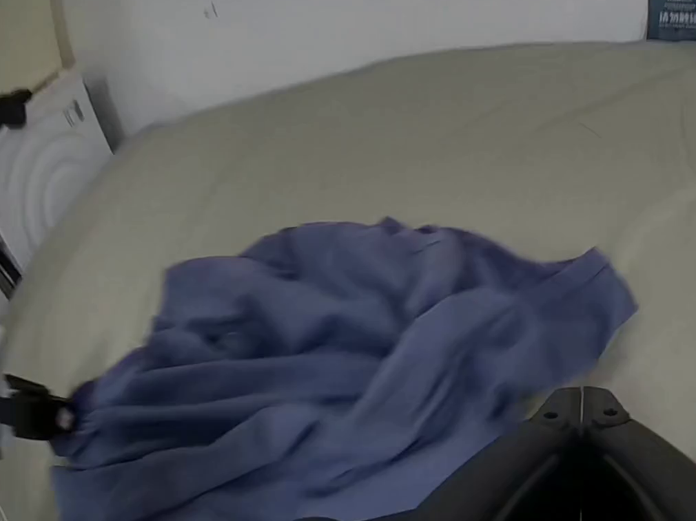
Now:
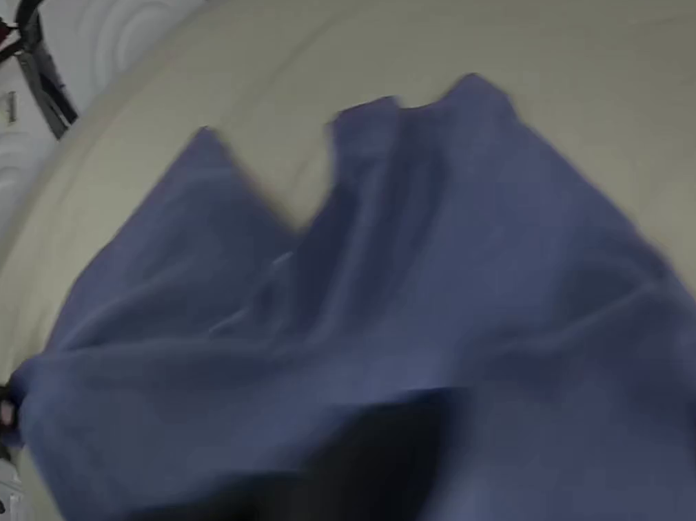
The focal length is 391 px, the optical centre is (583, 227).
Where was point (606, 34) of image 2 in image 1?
[422, 147]
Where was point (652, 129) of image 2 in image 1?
[446, 220]
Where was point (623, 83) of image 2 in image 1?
[430, 189]
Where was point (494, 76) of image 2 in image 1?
[340, 206]
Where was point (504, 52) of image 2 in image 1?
[347, 183]
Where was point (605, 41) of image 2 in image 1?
[421, 155]
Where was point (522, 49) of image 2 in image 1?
[359, 177]
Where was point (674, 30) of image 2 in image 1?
[478, 128]
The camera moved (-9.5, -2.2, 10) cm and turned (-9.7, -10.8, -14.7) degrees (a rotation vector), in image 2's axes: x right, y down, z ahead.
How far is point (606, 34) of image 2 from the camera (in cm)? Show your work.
Match in image 1: (422, 147)
Lens distortion: too large to triangulate
Depth ≈ 35.5 cm
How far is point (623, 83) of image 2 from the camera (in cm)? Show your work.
Match in image 1: (430, 189)
Lens distortion: too large to triangulate
Depth ≈ 29.6 cm
